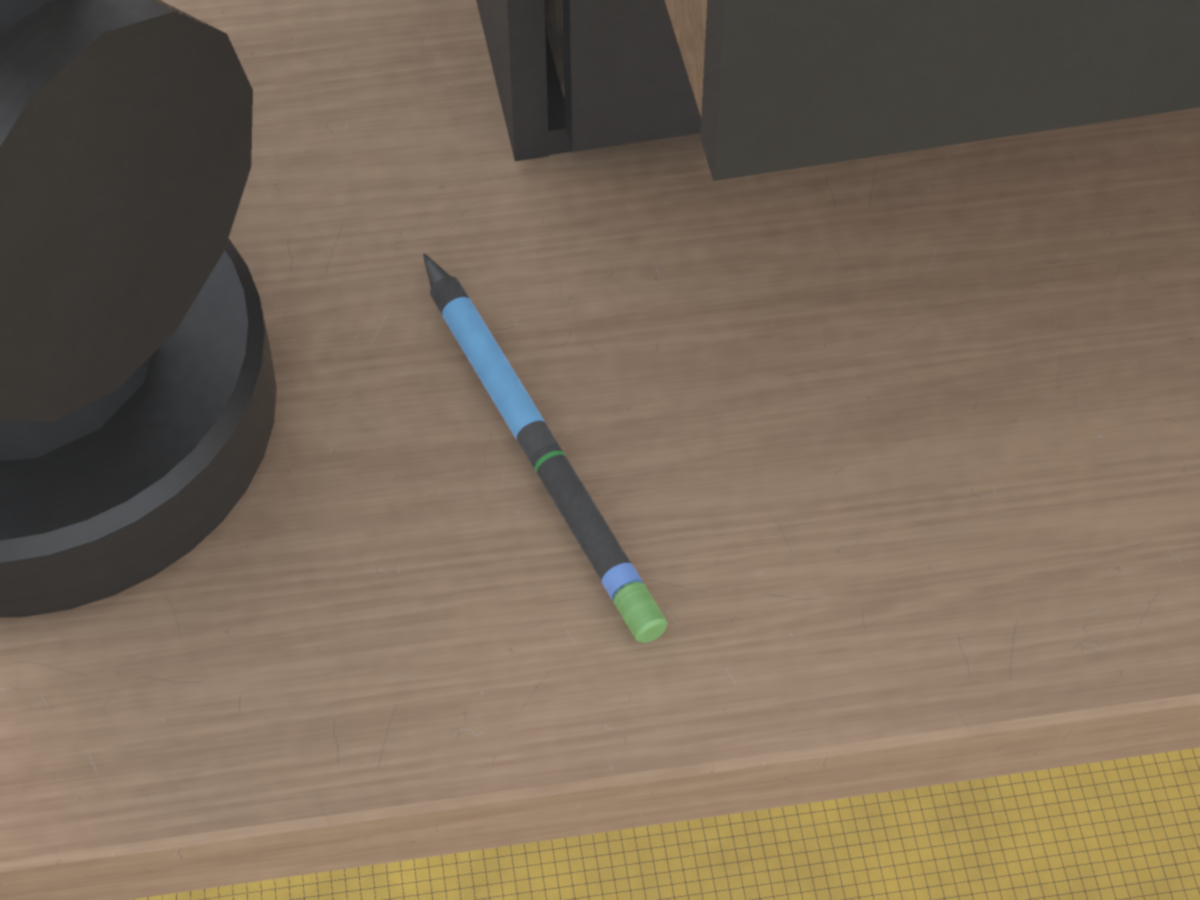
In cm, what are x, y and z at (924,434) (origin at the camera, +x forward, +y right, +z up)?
(62.0, 9.2, 0.4)

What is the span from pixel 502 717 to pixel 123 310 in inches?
5.59

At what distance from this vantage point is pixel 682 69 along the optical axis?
0.65 meters

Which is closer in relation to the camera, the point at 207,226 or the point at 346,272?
the point at 207,226

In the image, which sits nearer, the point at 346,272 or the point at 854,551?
the point at 854,551

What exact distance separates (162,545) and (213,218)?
0.09m

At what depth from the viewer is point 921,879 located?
1354mm

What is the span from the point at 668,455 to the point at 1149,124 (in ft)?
0.65

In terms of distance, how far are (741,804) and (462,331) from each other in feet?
0.52

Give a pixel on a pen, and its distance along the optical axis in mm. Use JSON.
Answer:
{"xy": [546, 457], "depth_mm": 604}

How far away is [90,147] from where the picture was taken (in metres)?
0.49

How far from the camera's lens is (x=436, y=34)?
71.3 centimetres

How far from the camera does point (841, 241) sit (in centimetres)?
66.1

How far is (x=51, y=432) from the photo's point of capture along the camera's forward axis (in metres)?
0.57

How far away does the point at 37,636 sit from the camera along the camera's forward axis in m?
0.58

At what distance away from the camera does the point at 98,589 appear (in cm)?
58.0

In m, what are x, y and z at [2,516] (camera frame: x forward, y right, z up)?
(0.562, -0.153, -0.017)

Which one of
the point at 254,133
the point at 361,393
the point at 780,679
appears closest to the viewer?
the point at 780,679
